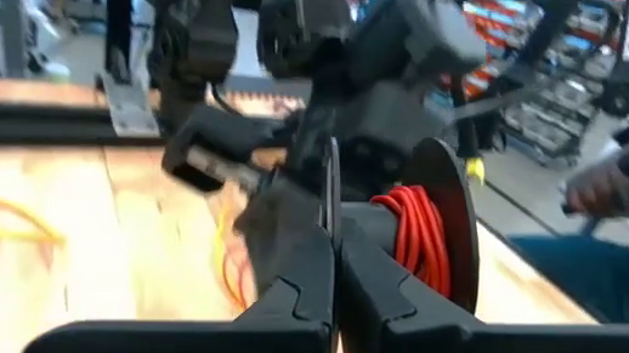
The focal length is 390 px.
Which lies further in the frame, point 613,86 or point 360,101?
point 613,86

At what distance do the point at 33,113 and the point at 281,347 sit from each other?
0.52m

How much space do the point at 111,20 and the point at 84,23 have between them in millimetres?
2142

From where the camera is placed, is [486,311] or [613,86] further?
[613,86]

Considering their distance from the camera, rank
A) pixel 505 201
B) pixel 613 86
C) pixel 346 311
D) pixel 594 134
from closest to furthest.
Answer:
pixel 346 311, pixel 613 86, pixel 505 201, pixel 594 134

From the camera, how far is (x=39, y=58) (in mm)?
1925

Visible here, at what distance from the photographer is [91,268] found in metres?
0.30

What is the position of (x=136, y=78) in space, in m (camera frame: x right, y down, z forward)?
(-0.267, -0.147, 0.573)

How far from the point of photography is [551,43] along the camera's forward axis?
2.322ft

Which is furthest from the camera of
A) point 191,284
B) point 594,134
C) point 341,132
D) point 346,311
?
point 594,134

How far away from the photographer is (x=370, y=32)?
0.25m

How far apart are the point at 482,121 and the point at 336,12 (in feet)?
1.95

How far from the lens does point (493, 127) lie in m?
0.80

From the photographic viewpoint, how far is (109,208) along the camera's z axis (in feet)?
1.20

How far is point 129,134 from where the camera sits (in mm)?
449

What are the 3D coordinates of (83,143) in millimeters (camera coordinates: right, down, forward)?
(-263, -37, 431)

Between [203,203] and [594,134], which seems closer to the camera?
[203,203]

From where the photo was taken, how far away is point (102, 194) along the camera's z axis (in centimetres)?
37.7

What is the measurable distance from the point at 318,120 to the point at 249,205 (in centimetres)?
7.3

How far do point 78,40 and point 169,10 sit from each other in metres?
2.75

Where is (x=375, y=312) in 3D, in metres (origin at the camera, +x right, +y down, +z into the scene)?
(0.010, 0.022, 0.064)

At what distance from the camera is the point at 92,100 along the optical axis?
1.720ft

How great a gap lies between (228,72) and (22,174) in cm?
24.1
